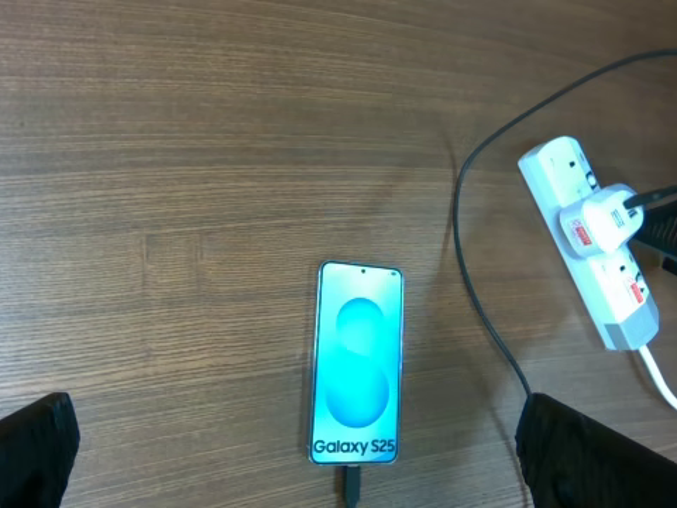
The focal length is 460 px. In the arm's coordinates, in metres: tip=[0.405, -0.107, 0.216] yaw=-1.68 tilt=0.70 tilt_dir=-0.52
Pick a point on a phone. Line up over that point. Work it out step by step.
Phone: at (356, 392)
Where the gripper would land: (194, 359)
Gap right in the picture ≈ 0.116 m
Gap up in the picture ≈ -0.025 m
Picture right, in the arm's axes = (cos(yaw), sin(yaw)) = (cos(-1.68), sin(-1.68)) = (-0.109, -0.994)
Picture up, in the arm's axes = (-sin(yaw), cos(yaw)) = (0.994, -0.109)
Move = gap right * picture right + gap up * picture up = 0.116 * (-0.109, -0.994) + (-0.025) * (0.994, -0.109) = (-0.037, -0.113) m
New position = tip + move = (0.405, -0.107) + (-0.037, -0.113) = (0.368, -0.220) m
Distance to move = sqrt((-0.037)^2 + (-0.113)^2) = 0.119 m
Already lined up (within 0.02 m)? 0.119 >= 0.02, so no
